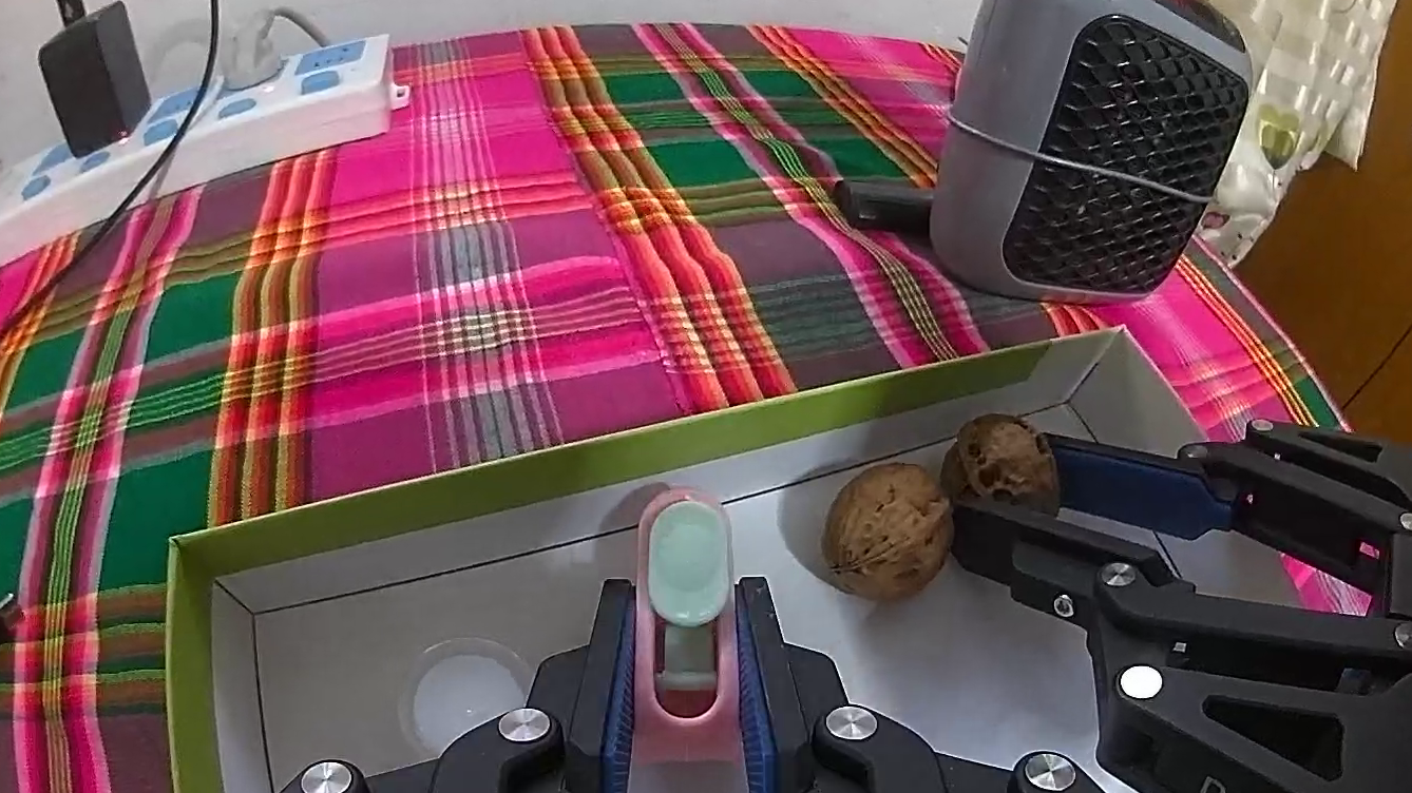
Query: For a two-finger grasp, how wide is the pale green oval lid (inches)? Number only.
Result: 0.6
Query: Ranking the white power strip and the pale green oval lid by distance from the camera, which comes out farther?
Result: white power strip
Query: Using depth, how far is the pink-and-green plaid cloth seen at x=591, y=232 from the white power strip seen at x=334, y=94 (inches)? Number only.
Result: 5.5
